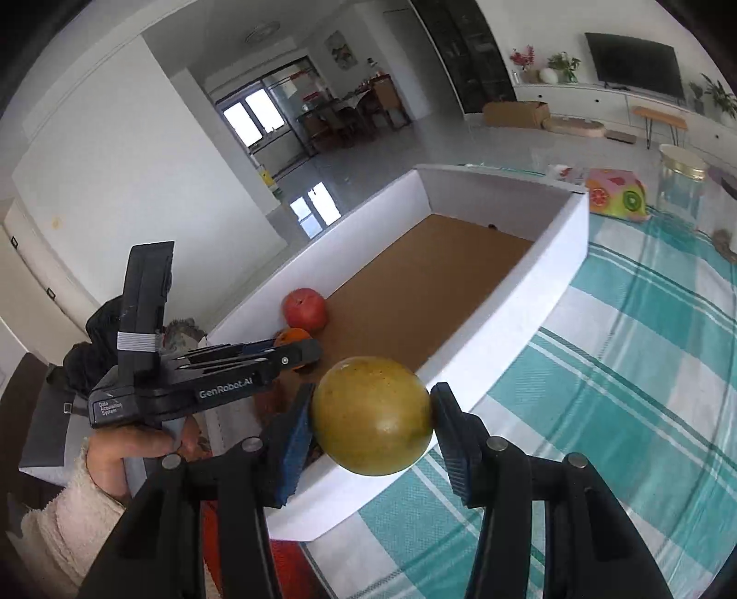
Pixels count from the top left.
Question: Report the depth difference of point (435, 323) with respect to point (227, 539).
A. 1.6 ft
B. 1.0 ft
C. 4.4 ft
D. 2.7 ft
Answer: B. 1.0 ft

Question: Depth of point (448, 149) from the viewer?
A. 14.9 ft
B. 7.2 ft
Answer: B. 7.2 ft

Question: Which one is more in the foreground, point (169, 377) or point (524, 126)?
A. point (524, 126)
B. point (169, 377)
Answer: B. point (169, 377)

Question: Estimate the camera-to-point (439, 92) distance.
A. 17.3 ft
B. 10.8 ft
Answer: B. 10.8 ft

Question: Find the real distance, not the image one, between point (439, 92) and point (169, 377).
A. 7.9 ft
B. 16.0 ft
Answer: B. 16.0 ft

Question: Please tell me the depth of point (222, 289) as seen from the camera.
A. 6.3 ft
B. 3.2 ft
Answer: A. 6.3 ft

